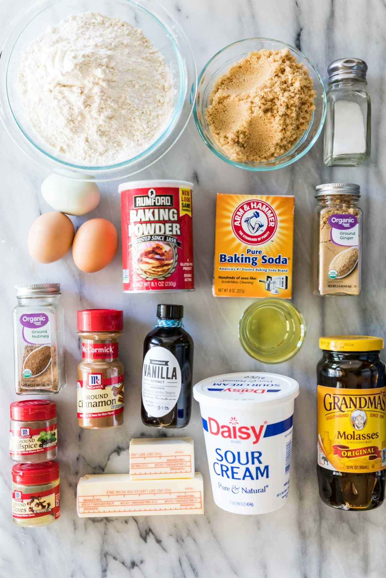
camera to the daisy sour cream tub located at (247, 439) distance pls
53.1 centimetres
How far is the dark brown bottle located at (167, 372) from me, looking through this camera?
55.8 centimetres
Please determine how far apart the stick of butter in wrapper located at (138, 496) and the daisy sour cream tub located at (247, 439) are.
13.9 centimetres
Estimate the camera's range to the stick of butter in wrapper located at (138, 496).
59.6 centimetres
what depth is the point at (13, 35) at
57.8 centimetres
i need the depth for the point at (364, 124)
58.8 centimetres
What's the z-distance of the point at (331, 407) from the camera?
56.6 centimetres
